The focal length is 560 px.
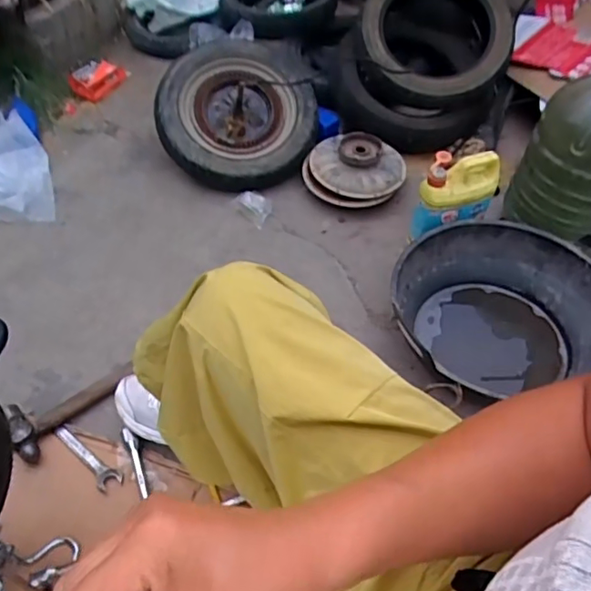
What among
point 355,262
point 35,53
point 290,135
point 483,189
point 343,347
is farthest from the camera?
point 35,53

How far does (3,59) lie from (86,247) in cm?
63.1

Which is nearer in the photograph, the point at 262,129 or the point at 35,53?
the point at 262,129

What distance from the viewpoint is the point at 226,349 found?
0.452m

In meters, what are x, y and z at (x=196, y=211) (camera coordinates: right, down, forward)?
(-0.212, -0.178, 1.188)

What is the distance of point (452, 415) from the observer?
0.491 metres

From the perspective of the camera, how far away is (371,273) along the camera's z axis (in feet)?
3.647

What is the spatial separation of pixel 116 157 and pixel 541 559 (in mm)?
1300

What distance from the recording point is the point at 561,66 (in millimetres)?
1391

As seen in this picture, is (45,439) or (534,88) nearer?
(45,439)

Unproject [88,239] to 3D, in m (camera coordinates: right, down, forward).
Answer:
(-0.446, -0.122, 1.195)

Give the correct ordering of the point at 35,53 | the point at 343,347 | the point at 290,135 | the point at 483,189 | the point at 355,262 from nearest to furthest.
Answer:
the point at 343,347 < the point at 483,189 < the point at 355,262 < the point at 290,135 < the point at 35,53

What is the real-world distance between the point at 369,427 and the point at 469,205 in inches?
28.08

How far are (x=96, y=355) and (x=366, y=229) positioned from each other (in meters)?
0.594

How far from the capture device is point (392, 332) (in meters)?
1.016

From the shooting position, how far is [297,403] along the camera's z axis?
42.3 cm

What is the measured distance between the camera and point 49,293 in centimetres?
108.9

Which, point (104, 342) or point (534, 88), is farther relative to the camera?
point (534, 88)

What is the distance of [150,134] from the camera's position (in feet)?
4.507

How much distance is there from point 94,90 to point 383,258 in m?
0.892

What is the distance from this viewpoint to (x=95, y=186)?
1273 millimetres

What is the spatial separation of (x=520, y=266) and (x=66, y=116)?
1141 millimetres

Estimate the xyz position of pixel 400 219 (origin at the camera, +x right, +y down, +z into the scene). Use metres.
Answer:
(0.226, -0.163, 1.219)
